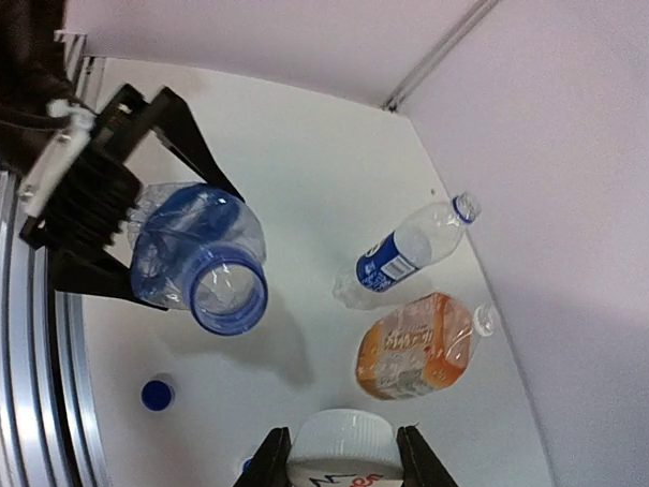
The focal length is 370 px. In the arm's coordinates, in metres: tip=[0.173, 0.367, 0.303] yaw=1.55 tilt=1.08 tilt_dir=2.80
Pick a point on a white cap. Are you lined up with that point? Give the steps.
White cap: pixel (344, 458)
Spot straight below the gripper: (342, 444)
Gap right in the image ≈ -0.009 m
Gap up in the image ≈ -0.004 m
Image right, in the arm's axes = (cos(yaw), sin(yaw)) = (cos(1.55), sin(1.55)) = (0.021, 1.000)
Image up, in the arm's axes = (-sin(yaw), cos(yaw)) = (-1.000, 0.021)
Move = gap right × image right + gap up × image up = -0.009 × (0.021, 1.000) + (-0.004) × (-1.000, 0.021) = (0.004, -0.009) m
Goal = tip + move = (0.173, 0.367) + (0.004, -0.009) = (0.177, 0.358) m
Distance to move = √(0.004² + (-0.009)²) = 0.010 m
Lined up (within 0.02 m)? 0.010 < 0.02, so yes
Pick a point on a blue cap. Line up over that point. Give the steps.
Blue cap: pixel (157, 392)
Spot straight below the gripper: (342, 444)
Gap right in the image ≈ -0.040 m
Gap up in the image ≈ 0.052 m
Image right, in the arm's axes = (cos(yaw), sin(yaw)) = (cos(1.55), sin(1.55)) = (0.021, 1.000)
Image up, in the arm's axes = (-sin(yaw), cos(yaw)) = (-1.000, 0.021)
Move = gap right × image right + gap up × image up = -0.040 × (0.021, 1.000) + 0.052 × (-1.000, 0.021) = (-0.053, -0.039) m
Goal = tip + move = (0.173, 0.367) + (-0.053, -0.039) = (0.120, 0.328) m
Distance to move = √((-0.053)² + (-0.039)²) = 0.066 m
Lined up to begin with (within 0.02 m)? 0.066 ≥ 0.02, so no
